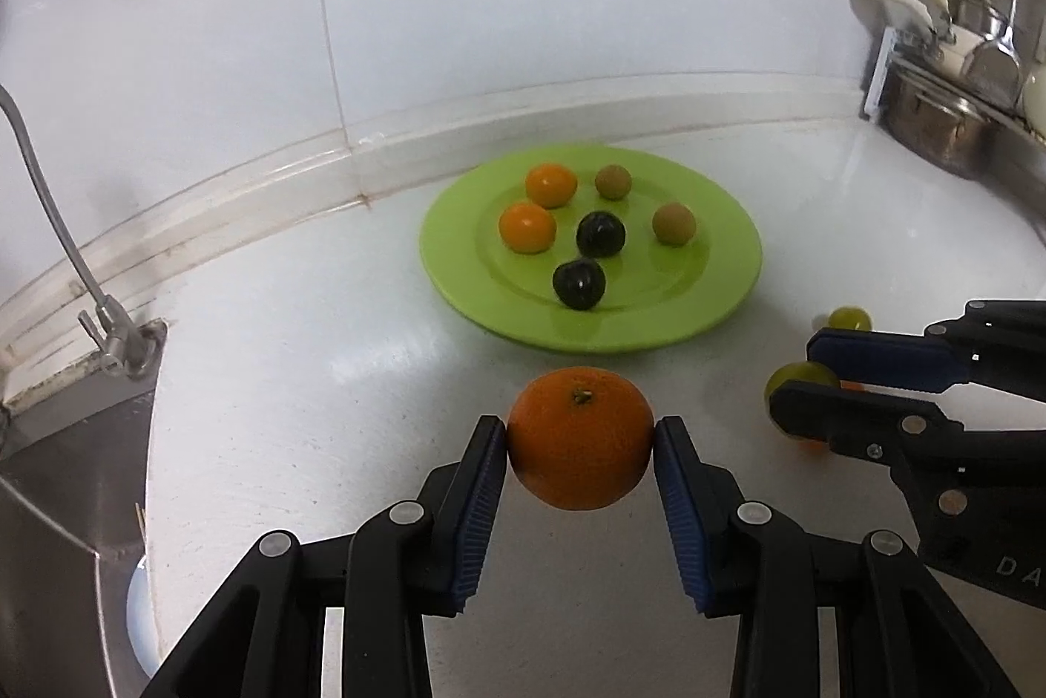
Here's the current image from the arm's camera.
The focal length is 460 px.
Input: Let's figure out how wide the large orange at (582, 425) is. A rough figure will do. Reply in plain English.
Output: I'd say 0.04m.
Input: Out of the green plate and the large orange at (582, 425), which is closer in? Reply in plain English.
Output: That's the large orange.
